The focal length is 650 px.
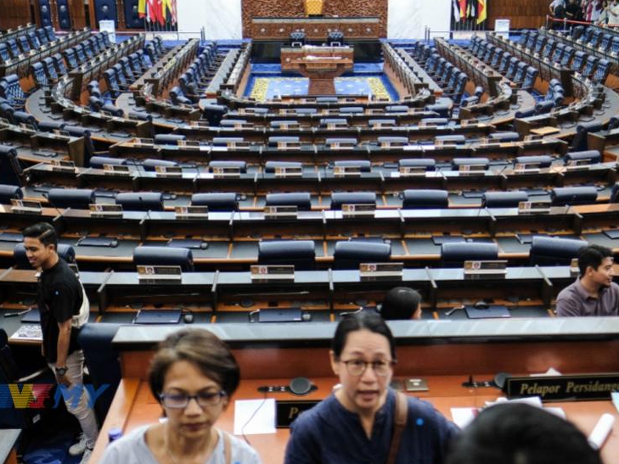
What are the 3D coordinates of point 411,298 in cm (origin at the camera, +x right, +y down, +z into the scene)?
(50, 32, 316)

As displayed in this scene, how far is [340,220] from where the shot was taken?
21.4ft

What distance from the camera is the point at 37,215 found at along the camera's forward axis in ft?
21.9

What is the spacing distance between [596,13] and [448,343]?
2624cm

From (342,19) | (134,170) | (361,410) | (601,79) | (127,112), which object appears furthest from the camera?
(342,19)

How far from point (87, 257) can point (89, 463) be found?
12.2ft

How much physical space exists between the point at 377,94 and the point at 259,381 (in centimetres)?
1784

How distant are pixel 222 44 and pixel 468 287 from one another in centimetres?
2290

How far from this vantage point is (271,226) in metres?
6.57

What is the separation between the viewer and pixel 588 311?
367 cm

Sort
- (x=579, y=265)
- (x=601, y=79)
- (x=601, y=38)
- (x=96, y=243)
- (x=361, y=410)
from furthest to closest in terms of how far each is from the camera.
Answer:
(x=601, y=38) > (x=601, y=79) > (x=96, y=243) > (x=579, y=265) > (x=361, y=410)

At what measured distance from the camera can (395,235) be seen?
21.7 feet

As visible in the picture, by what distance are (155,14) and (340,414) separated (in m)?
27.3

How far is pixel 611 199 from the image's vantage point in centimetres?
724

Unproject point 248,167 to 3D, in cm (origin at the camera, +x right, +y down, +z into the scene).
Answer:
(-87, -92, 936)

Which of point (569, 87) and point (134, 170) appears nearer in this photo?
point (134, 170)

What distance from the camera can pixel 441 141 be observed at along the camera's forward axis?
33.9 feet

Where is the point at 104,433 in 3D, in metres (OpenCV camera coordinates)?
(-0.85, 0.84, 2.72)

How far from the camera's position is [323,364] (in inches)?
116

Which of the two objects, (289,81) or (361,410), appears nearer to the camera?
(361,410)

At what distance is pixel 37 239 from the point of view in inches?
143

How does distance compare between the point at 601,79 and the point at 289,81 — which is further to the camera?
the point at 289,81

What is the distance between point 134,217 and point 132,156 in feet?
12.4
